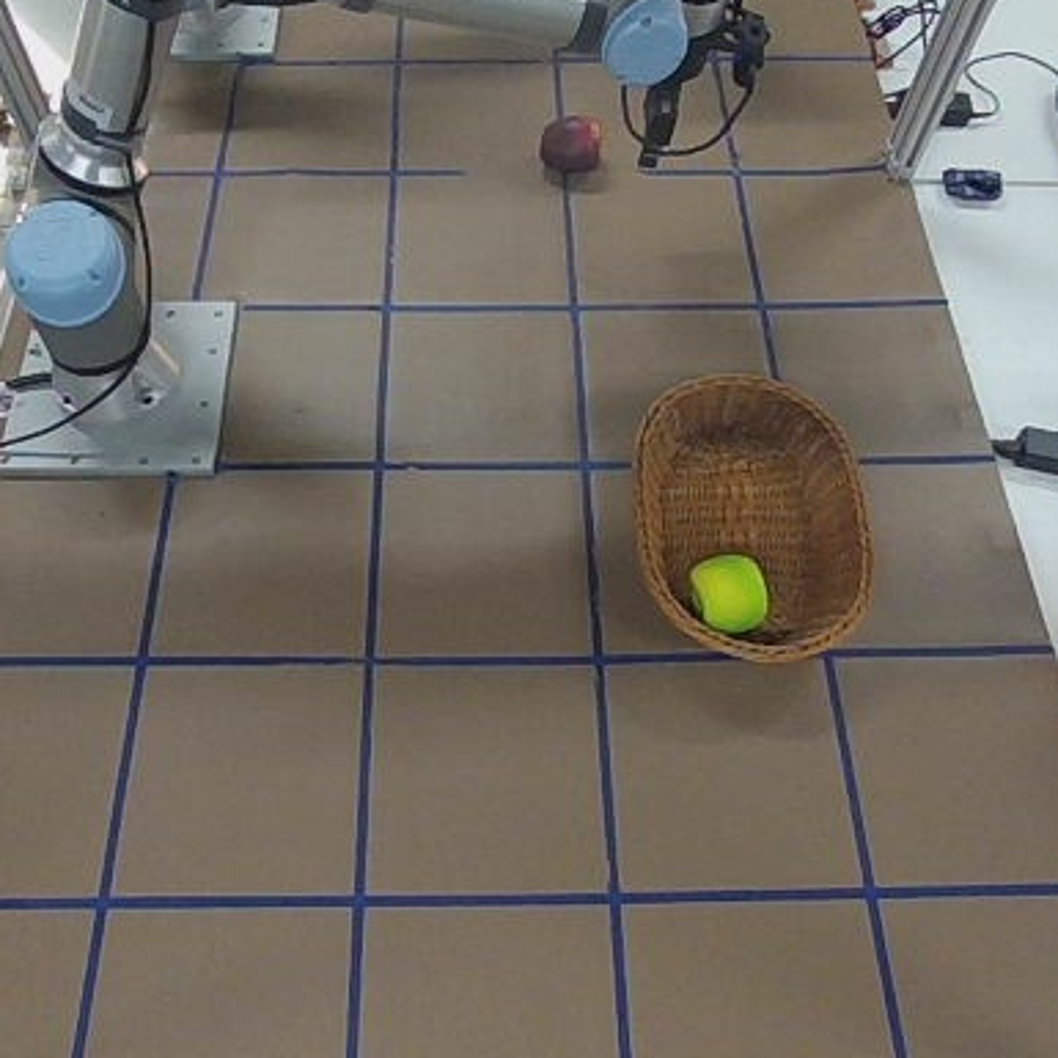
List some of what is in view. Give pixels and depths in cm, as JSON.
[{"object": "green apple", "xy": [729, 592], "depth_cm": 99.8}, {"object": "small blue device", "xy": [960, 182], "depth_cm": 149.3}, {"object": "wicker basket", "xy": [751, 490], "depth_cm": 114.1}]
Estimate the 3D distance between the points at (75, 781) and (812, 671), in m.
0.75
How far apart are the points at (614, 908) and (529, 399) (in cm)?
58.2
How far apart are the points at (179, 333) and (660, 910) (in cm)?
86.1
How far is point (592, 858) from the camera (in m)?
0.96
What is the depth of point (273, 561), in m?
1.12
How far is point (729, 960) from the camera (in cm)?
91.9
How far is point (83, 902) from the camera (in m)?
0.94
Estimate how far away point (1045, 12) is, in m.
1.72
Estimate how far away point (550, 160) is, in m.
1.40
